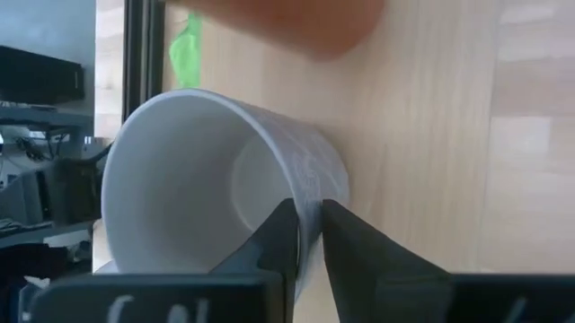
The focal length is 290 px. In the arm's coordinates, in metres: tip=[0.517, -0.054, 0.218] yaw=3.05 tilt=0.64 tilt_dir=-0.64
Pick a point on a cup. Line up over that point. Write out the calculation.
Cup: at (212, 157)
Where the gripper would land: (370, 189)
Offset right in the picture ≈ -0.071 m
Offset up in the picture ≈ 0.019 m
Picture right, in the arm's axes = (cos(yaw), sin(yaw)) = (cos(3.05), sin(3.05)) = (-0.996, 0.091)
Picture up, in the arm's axes = (-sin(yaw), cos(yaw)) = (-0.091, -0.996)
Move = offset right · picture right + offset up · picture up = -0.071 · (-0.996, 0.091) + 0.019 · (-0.091, -0.996) = (0.069, -0.025) m
Goal = tip + move = (0.517, -0.054) + (0.069, -0.025) = (0.586, -0.079) m
Length of the move = √(0.069² + (-0.025)²) = 0.073 m
Lined up before the move (within 0.02 m)? 0.073 ≥ 0.02, so no
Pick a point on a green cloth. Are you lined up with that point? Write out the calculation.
Green cloth: at (186, 44)
Where the gripper would land: (370, 189)
Offset right in the picture ≈ -0.318 m
Offset up in the picture ≈ 0.183 m
Picture right, in the arm's axes = (cos(yaw), sin(yaw)) = (cos(3.05), sin(3.05)) = (-0.996, 0.091)
Picture up, in the arm's axes = (-sin(yaw), cos(yaw)) = (-0.091, -0.996)
Move = offset right · picture right + offset up · picture up = -0.318 · (-0.996, 0.091) + 0.183 · (-0.091, -0.996) = (0.300, -0.211) m
Goal = tip + move = (0.517, -0.054) + (0.300, -0.211) = (0.817, -0.265) m
Length of the move = √(0.300² + (-0.211)²) = 0.367 m
Lined up (within 0.02 m)? 0.367 ≥ 0.02, so no
